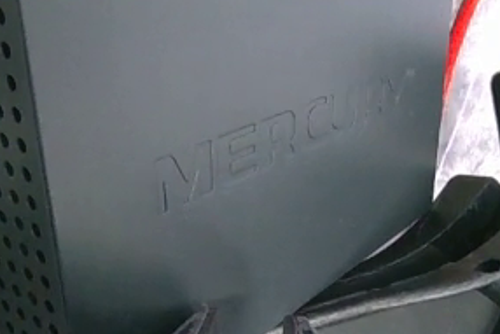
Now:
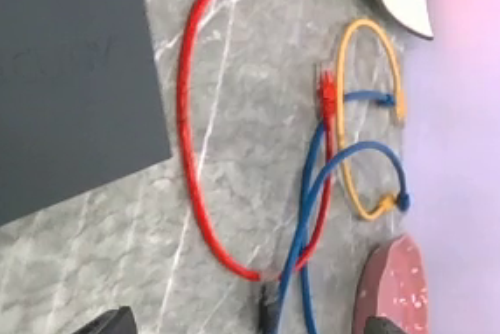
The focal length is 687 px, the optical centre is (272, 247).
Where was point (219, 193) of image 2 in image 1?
hidden
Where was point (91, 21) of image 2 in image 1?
[395, 45]
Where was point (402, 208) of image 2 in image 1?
out of view
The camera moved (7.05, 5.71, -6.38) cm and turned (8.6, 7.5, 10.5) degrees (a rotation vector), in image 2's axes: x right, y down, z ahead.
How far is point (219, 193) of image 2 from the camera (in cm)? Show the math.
Same point in image 1: hidden, so can't triangulate
Estimated depth ≈ 40.3 cm
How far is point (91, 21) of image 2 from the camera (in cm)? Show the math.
Same point in image 1: (395, 45)
Lens distortion: small
With the camera's turn undone = (395, 45) rotated by (-8.6, -7.5, -10.5) degrees = (274, 144)
Disparity in x = 274 - 91 = 183 px
Pixels from centre = 274 - 272 = 2 px
Depth = (focal length × move right - pixels from centre × move ahead) / disparity = (687 × 7.05 - 2 × (-6.38)) / 183 = (4843.35 - (-12.76)) / 183 = 4856.11 / 183 = 26.5 cm
